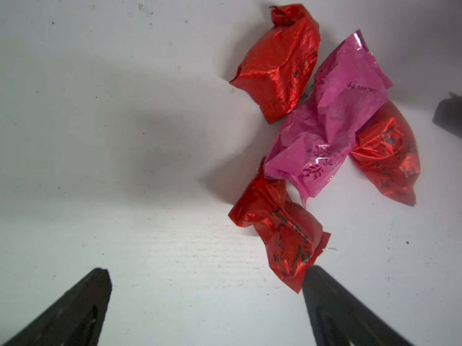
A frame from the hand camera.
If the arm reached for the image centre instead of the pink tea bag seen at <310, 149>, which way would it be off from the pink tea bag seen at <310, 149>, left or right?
left
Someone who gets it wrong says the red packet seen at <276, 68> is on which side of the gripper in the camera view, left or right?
left
